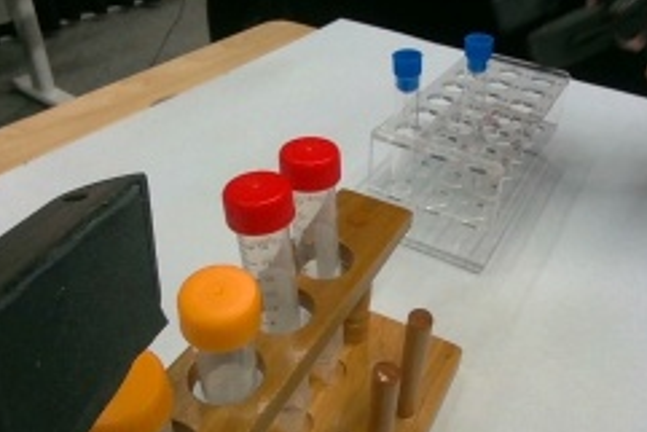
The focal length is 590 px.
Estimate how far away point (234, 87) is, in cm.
53.3
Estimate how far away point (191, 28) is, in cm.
232.9
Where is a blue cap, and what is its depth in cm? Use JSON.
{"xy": [409, 57], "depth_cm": 31.4}
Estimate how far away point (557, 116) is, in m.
0.52
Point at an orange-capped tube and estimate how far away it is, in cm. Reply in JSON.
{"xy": [218, 296], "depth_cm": 14.7}
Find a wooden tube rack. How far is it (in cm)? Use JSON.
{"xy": [226, 430], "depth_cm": 16.0}
